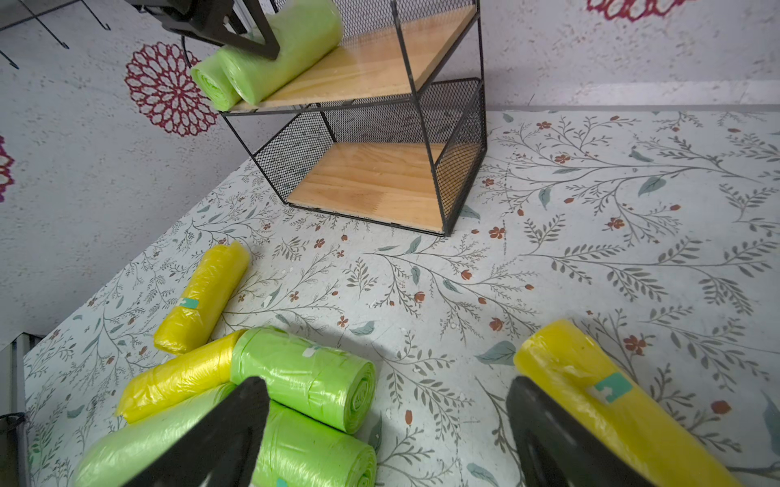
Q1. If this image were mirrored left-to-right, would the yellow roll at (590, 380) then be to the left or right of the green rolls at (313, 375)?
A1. left

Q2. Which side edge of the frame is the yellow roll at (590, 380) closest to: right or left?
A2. right

